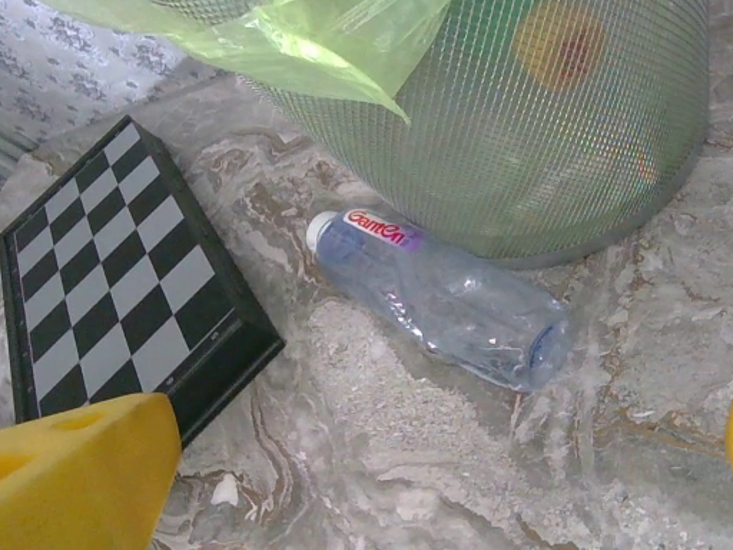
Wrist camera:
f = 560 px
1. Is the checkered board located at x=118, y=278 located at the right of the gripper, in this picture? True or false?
False.
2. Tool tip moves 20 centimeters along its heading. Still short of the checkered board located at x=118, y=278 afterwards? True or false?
True.
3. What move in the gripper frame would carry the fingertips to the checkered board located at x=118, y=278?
25.8 centimeters left; 16.5 centimeters down; 30.2 centimeters forward.
